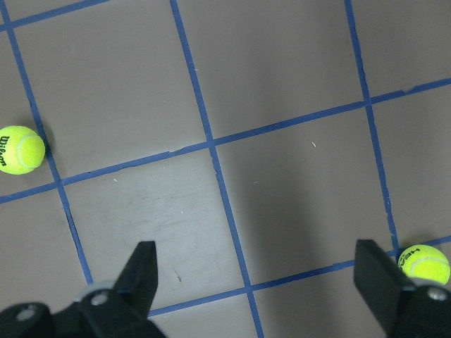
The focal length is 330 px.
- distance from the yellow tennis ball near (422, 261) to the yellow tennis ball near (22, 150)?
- My estimate is 0.569 m.
